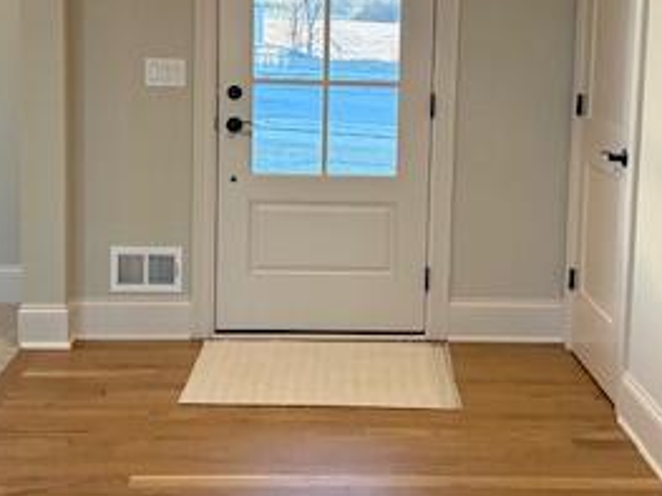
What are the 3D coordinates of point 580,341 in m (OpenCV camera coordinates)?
(1.05, 0.39, 4.52)

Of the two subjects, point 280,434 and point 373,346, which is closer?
point 280,434

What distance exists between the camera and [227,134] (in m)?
4.54

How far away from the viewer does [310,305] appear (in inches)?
187

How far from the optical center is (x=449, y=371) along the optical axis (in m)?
4.39

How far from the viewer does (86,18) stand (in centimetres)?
440

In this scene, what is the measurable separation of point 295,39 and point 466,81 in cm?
76

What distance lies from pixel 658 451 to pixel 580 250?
4.04ft

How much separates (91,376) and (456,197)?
5.59 feet

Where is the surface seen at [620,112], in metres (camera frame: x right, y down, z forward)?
(1.08, -0.51, 3.91)

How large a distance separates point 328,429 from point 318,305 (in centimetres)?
105

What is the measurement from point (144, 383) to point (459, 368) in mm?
1271

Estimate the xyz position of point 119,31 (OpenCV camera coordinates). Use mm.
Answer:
(-892, -915, 4427)

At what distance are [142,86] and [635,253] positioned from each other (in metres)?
2.14

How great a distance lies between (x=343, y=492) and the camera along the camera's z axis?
3.28 meters

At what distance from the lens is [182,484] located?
3.32m

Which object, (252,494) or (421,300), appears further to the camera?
(421,300)

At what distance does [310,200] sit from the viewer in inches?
183

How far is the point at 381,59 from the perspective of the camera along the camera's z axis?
14.8 ft

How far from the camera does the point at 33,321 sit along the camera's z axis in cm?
454

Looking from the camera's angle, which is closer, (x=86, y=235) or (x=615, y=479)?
(x=615, y=479)
